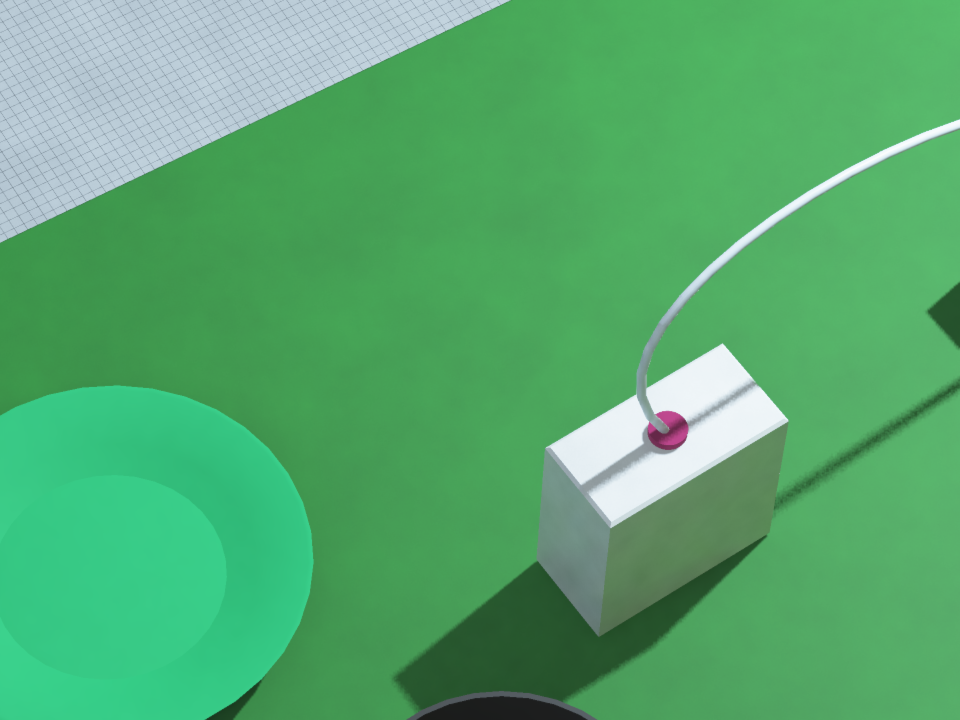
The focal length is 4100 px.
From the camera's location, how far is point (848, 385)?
2.396m

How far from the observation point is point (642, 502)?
220.4 centimetres

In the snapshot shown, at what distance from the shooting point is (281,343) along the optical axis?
240.1cm

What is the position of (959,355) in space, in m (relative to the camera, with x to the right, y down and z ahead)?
(0.282, -0.003, 2.409)

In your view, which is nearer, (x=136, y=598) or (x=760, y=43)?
(x=136, y=598)

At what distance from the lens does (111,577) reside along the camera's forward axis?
2.310 metres

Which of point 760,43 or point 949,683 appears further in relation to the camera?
point 760,43

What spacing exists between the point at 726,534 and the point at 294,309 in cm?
30.0

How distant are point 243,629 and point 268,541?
5.7 cm

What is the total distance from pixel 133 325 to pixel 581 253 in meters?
0.269

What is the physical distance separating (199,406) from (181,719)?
200mm

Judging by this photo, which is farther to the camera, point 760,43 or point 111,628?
point 760,43

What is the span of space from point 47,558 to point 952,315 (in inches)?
21.73

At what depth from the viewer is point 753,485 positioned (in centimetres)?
227.3

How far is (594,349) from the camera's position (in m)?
2.405

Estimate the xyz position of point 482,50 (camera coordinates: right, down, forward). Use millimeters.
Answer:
(2, -190, 2519)

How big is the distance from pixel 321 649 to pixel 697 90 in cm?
44.8

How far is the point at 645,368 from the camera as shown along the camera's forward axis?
2.161 metres

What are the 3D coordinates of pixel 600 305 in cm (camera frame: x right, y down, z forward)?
(7.1, -3.2, 242.1)

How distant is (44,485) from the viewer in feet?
7.675

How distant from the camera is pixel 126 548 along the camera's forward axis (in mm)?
2320
